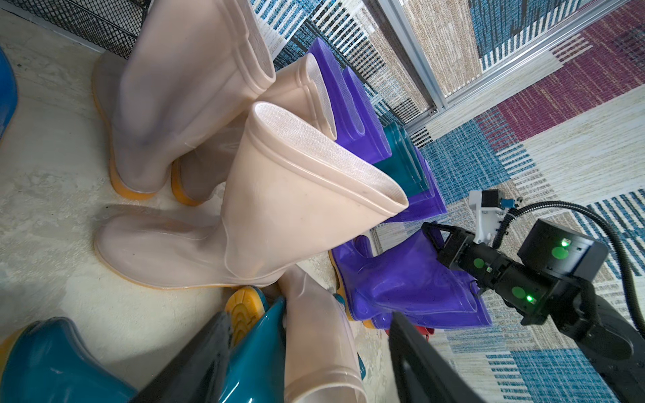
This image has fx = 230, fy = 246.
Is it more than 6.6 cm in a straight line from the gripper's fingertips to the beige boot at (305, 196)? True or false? True.
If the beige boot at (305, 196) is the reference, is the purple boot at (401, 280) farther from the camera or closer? Farther.
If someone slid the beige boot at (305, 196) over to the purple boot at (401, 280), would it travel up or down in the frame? Down.
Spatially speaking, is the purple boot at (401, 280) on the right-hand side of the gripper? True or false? True.
